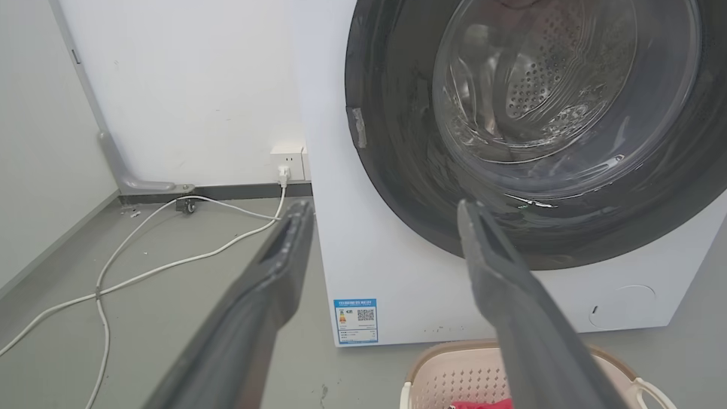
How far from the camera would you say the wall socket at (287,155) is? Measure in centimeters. approx. 114.9 cm
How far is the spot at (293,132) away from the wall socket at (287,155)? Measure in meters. approx. 0.080 m
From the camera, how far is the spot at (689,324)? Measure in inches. approx. 25.9 in
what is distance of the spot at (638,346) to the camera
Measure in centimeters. approx. 63.5 cm
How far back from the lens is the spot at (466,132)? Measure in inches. approx. 18.0 in
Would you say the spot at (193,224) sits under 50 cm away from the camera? nope
